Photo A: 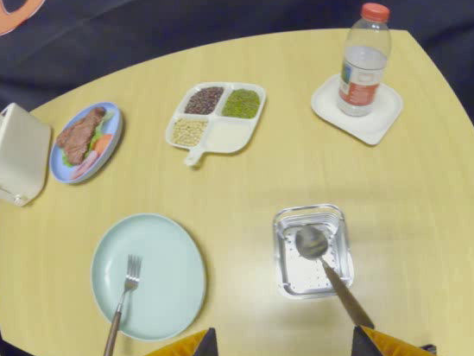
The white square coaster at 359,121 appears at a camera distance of 41.3 cm.
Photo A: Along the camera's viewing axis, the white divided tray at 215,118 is 47.2 cm out.
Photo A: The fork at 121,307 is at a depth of 34.5 cm.
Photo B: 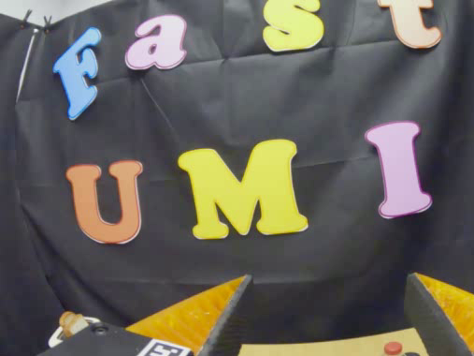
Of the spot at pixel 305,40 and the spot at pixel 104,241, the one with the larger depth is the spot at pixel 104,241.
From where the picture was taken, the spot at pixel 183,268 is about 89.2 cm away.
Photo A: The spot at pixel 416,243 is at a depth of 30.3 cm.
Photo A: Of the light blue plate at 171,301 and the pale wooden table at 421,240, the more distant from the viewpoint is the light blue plate.
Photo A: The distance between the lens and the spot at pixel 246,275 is 34.6 cm.
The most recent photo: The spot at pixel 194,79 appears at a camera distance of 87.6 cm.
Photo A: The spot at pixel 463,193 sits 31.5 cm from the camera.
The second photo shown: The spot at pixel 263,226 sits 84.5 cm from the camera.
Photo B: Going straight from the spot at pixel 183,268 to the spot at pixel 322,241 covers 43.5 cm.
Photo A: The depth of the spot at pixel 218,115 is 47.3 cm.
